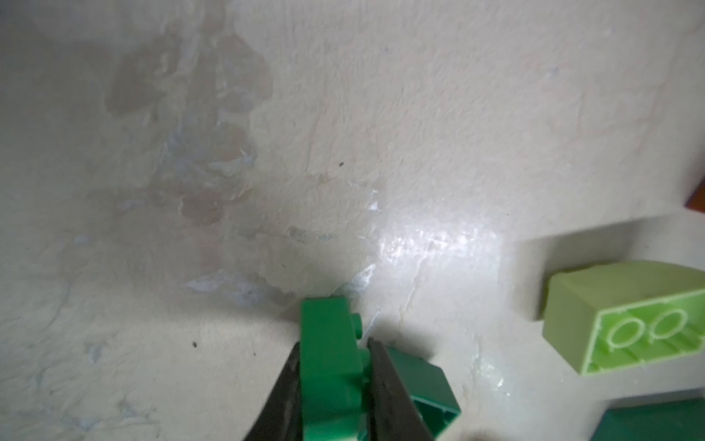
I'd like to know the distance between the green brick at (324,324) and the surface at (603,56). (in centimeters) 11.8
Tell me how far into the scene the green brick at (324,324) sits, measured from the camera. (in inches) 3.4
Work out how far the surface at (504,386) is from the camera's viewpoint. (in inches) 5.0
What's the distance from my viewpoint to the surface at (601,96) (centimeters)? 7.8
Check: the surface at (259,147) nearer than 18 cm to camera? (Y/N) Y
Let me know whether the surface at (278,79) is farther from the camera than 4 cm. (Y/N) Y
